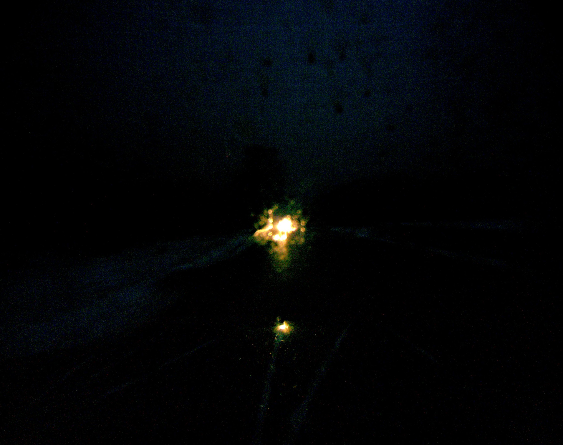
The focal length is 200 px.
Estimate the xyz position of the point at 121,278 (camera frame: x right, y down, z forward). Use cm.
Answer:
(-639, 213, 787)

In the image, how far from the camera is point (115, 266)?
35.1 feet

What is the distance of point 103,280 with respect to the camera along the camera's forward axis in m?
7.62

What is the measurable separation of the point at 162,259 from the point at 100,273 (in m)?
3.05

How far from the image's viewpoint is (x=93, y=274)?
28.7 ft

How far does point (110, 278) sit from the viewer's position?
25.9ft

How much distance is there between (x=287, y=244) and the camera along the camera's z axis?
14.2 m

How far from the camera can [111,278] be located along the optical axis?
25.6 feet

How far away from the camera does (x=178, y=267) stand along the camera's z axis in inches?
338

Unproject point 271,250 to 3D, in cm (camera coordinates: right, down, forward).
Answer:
(-65, 150, 1165)

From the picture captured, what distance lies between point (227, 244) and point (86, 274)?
8889 millimetres

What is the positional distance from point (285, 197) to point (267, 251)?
27420 millimetres

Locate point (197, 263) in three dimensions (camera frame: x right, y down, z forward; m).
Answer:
(-3.94, 1.79, 9.11)

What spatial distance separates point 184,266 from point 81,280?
12.4ft

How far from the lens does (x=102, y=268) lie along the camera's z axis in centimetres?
1026

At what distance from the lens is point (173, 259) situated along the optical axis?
36.9 ft
